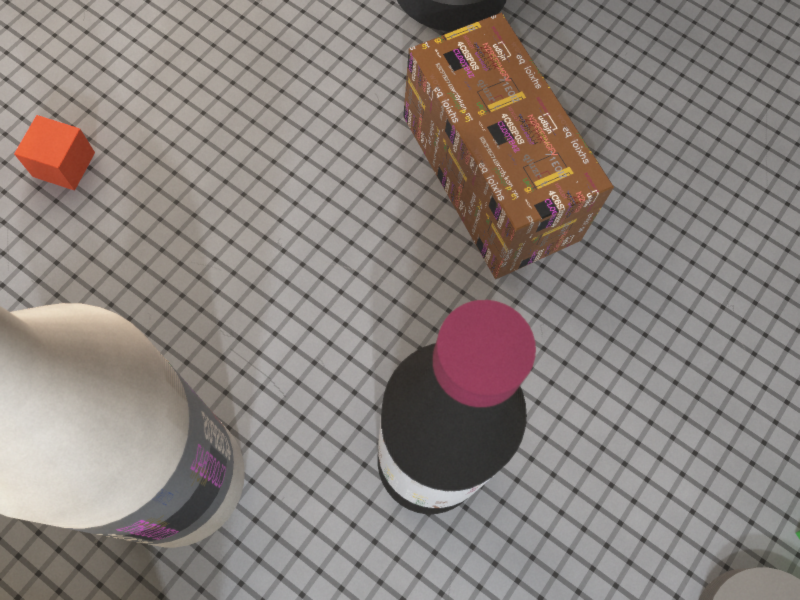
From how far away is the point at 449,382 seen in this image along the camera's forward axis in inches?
9.45

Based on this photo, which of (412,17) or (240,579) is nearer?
(240,579)

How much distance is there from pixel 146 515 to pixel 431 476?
0.372 feet

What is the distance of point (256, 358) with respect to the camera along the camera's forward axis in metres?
0.473

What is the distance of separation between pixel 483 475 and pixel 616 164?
0.289 m

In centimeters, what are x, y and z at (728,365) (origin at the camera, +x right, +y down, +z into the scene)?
(20.0, 4.0, 48.3)

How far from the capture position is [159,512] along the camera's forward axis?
32.2cm

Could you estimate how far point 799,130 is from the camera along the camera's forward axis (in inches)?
21.37

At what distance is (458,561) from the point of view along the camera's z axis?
0.438m

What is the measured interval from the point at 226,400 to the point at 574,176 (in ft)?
0.777

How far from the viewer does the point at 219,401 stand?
0.463 meters

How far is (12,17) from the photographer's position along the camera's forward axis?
549 mm

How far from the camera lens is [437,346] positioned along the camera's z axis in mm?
239

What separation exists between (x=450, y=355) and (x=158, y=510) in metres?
0.154

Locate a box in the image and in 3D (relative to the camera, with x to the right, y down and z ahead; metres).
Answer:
[502,145], at (0.058, -0.087, 0.444)

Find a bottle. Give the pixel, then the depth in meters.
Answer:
(456, 408), 0.260 meters

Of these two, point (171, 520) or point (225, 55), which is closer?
point (171, 520)

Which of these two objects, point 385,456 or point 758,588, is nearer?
point 385,456

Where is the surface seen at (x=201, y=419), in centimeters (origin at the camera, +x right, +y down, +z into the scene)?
(-8.4, 5.1, 33.5)
